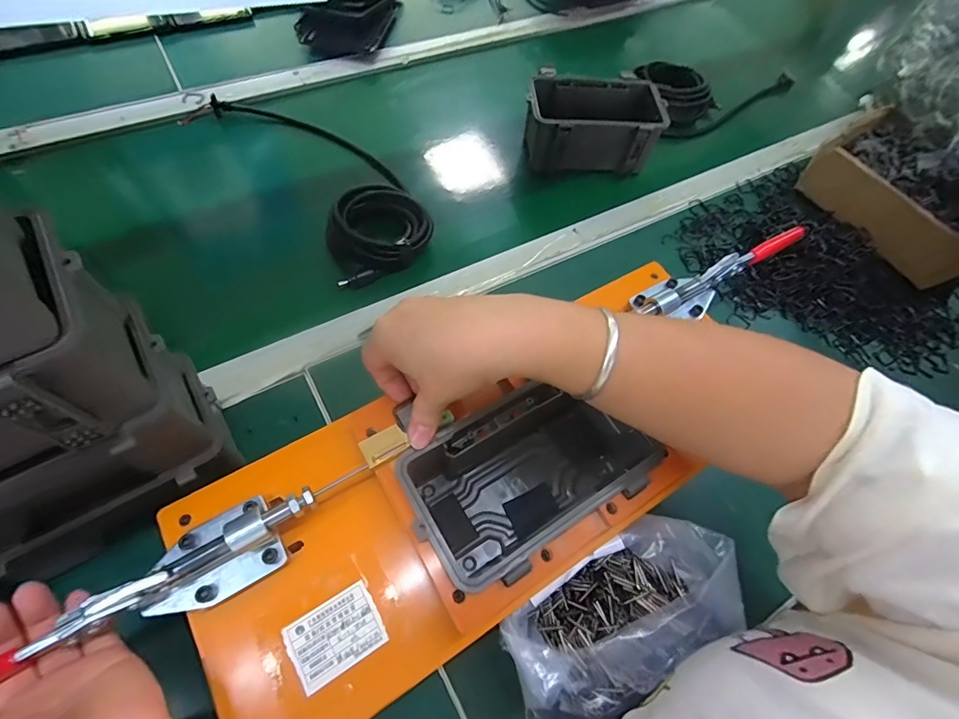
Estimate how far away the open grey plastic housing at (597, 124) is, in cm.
61.2
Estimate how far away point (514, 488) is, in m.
0.304
